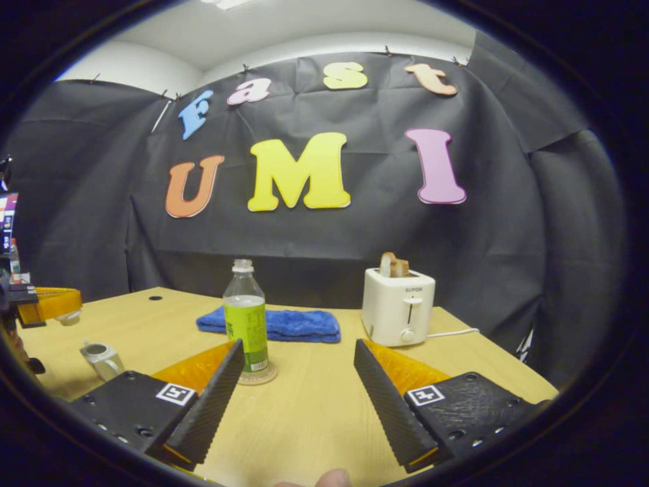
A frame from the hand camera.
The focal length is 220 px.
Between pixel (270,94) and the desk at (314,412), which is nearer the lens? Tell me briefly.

That would be the desk at (314,412).

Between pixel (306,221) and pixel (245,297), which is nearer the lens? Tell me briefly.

That would be pixel (245,297).

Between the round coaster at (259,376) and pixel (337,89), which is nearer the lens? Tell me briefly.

That would be the round coaster at (259,376).

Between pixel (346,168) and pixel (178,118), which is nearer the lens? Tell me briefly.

That would be pixel (346,168).

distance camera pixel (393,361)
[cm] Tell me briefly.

Depth: 10.5 cm.

